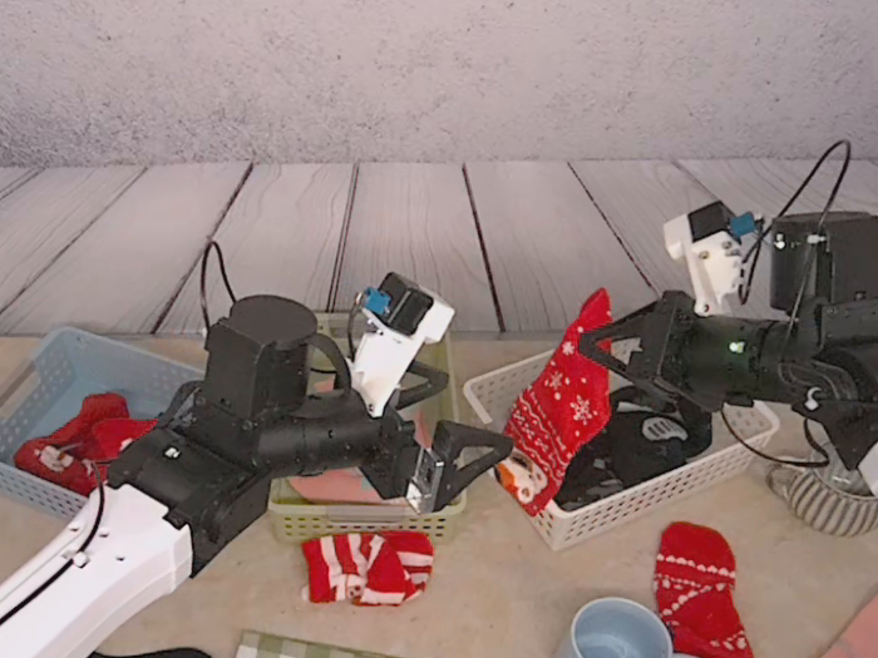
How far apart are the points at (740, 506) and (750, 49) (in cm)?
49.2
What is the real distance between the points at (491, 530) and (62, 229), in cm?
62.1
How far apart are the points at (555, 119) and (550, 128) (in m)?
0.012
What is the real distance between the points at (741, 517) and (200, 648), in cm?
61.0
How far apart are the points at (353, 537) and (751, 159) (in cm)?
62.5
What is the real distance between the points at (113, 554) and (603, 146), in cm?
78.8
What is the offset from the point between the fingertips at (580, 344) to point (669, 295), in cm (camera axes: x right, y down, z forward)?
3.8, -2.8, -9.6
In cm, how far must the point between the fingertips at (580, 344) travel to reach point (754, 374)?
15.5
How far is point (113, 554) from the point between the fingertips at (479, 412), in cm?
31.5
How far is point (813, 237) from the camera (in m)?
0.573
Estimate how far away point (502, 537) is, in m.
1.038
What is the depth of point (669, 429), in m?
1.072
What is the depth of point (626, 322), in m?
0.722
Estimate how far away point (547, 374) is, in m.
0.796
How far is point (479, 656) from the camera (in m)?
0.951
